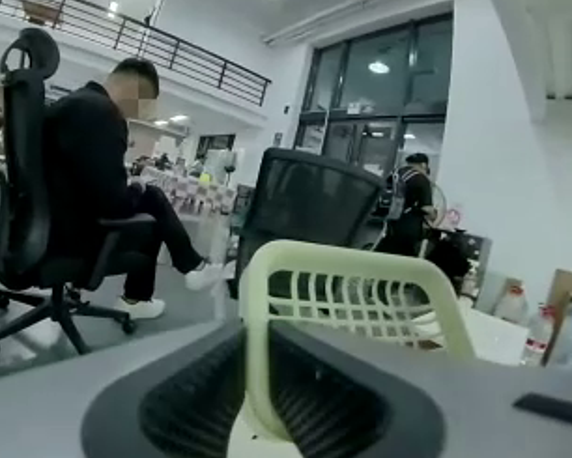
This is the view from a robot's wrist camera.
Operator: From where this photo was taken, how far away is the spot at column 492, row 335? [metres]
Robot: 1.060 m
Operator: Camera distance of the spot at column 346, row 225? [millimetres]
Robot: 1134 mm
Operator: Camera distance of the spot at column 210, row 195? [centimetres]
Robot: 225.6 cm
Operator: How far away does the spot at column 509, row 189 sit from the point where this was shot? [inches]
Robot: 118.0 in
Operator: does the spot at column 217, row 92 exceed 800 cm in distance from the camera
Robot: No
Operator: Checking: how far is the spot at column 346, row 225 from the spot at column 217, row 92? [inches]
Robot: 230.3 in
